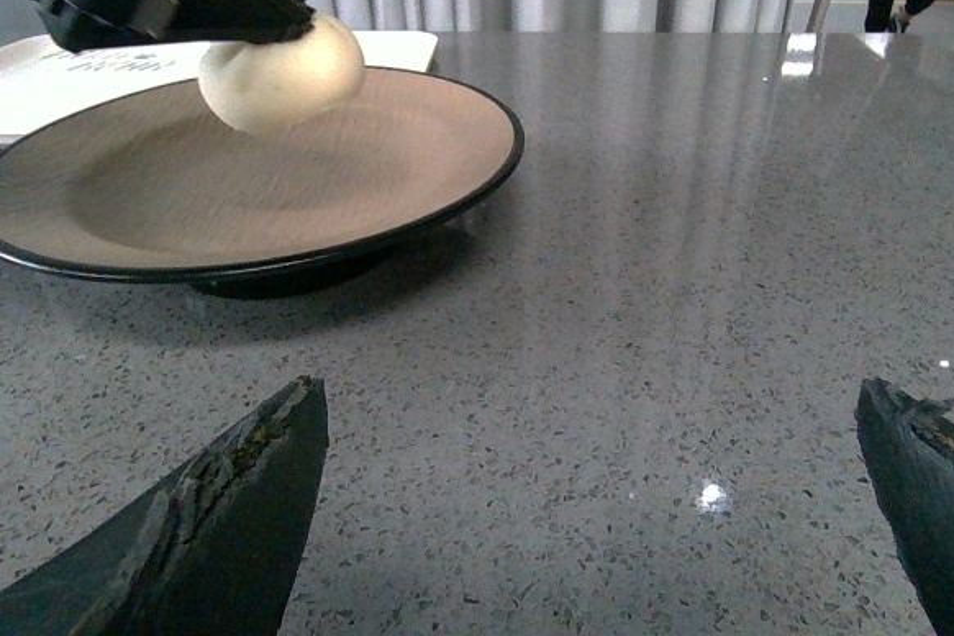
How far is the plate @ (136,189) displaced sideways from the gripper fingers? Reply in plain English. Approximately 18.7 cm to the left.
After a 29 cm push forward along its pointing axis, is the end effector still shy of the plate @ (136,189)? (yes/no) No
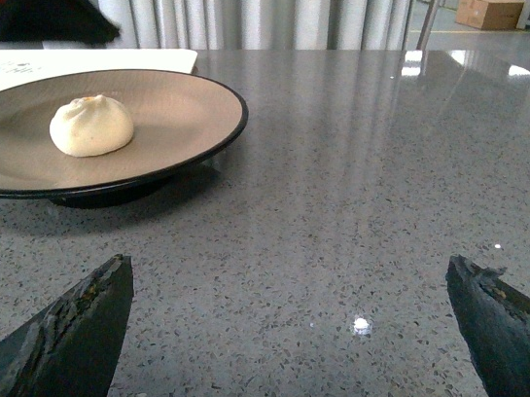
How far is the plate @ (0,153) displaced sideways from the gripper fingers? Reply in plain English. Approximately 18.9 cm to the left.
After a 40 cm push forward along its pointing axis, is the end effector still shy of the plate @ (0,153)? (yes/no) No
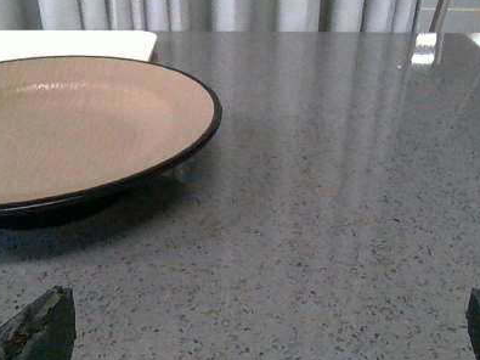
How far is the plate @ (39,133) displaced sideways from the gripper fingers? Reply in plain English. Approximately 13.5 cm to the left.
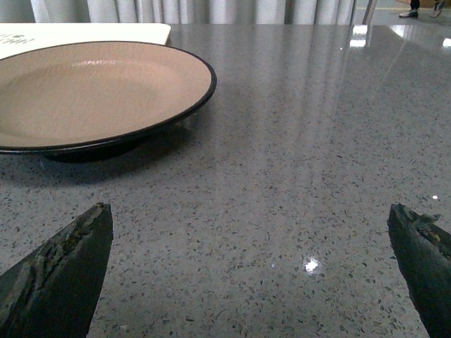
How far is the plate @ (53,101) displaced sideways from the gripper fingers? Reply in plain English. Approximately 16.3 cm to the left.
